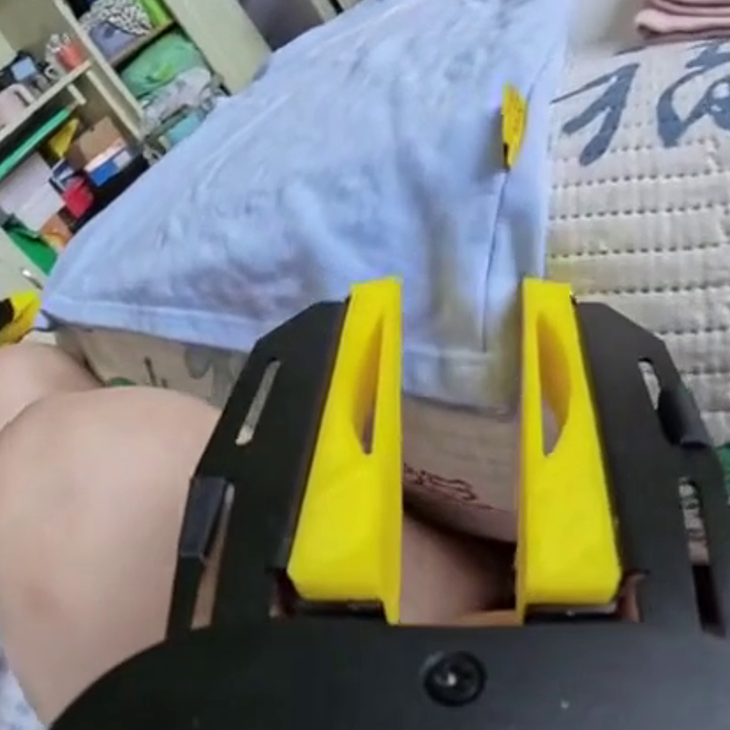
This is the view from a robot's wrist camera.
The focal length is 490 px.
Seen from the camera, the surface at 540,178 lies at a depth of 15.9 centimeters.
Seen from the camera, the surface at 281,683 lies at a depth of 5.0 centimeters.
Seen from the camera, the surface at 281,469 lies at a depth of 7.9 centimeters.
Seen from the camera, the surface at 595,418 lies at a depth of 7.7 centimeters.
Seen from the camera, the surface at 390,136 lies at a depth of 22.2 centimeters.
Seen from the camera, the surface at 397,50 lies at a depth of 33.1 centimeters.
